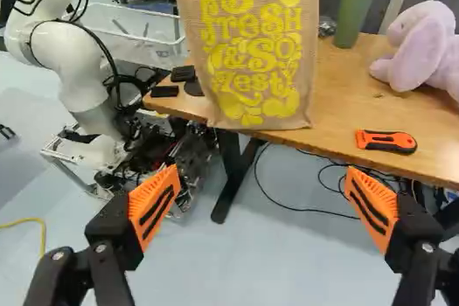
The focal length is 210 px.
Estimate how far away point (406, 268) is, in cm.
9.5
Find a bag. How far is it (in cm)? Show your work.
Location: (249, 41)
Opposite edges: (183, 20), (318, 20)
Size in pixels = 318 - 183 = 135 px
True size ≈ 21.2 cm
Depth = focal length · true size / size in pixels = 210 · 21.2 / 135 = 33.0 cm
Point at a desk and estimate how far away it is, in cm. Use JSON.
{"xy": [337, 111], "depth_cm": 47.5}
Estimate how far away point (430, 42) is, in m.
0.429
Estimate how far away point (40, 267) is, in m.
0.094
